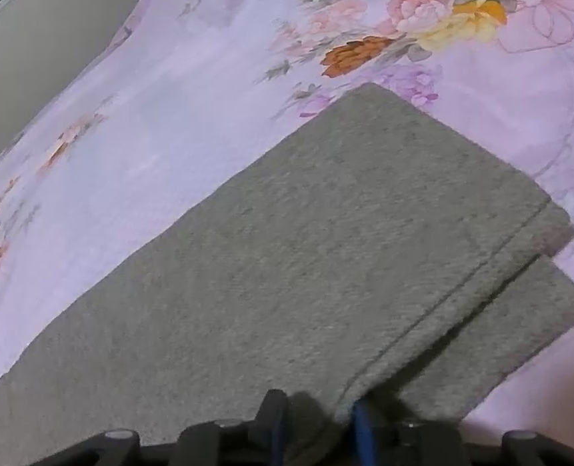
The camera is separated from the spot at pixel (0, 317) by 37.3 cm.
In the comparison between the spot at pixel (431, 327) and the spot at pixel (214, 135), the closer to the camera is the spot at pixel (431, 327).
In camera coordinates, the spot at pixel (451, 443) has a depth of 8.3 cm.
